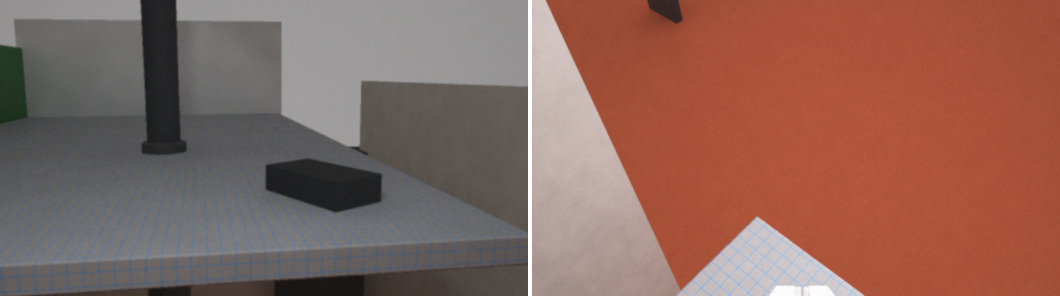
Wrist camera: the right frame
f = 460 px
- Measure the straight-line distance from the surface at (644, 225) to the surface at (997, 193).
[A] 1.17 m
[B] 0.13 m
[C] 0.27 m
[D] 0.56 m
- A
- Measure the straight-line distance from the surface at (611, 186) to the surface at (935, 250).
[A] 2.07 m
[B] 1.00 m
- B
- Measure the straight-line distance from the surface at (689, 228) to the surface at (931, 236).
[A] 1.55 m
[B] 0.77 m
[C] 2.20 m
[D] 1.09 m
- B
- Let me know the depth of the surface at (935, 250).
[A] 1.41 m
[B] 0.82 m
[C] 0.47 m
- A
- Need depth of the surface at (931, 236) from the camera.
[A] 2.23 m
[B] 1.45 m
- B
